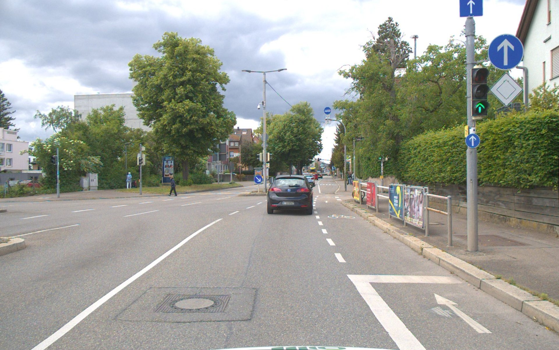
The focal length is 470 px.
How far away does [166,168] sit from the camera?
55417 millimetres

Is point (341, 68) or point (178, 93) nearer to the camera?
point (341, 68)

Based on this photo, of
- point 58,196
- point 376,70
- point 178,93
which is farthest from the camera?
point 178,93

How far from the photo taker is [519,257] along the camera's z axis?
7856mm

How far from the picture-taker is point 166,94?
45.1 m

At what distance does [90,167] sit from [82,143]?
3.79 m

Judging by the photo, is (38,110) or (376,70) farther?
(38,110)

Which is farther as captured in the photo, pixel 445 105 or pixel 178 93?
pixel 178 93

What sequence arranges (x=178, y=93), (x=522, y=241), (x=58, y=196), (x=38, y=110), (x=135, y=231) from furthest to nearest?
(x=178, y=93) → (x=38, y=110) → (x=58, y=196) → (x=135, y=231) → (x=522, y=241)

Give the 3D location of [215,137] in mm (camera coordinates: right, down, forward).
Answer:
(-7759, -3710, 53306)

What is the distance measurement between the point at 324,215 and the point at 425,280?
10147 mm

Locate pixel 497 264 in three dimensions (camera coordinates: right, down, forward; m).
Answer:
(3.37, 1.38, 7.44)

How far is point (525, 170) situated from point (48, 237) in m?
11.5

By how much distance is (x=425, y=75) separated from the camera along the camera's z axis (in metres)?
20.8

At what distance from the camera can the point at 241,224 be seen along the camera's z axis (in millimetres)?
14247

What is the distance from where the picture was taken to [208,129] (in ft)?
148

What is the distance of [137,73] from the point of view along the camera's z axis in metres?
47.5

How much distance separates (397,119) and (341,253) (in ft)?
50.5

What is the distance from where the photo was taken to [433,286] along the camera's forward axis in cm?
661

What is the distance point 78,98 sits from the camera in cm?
6649

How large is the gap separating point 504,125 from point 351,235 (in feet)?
15.0

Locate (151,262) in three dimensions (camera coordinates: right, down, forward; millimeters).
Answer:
(-2266, 1470, 8059)

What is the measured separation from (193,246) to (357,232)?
4.74m
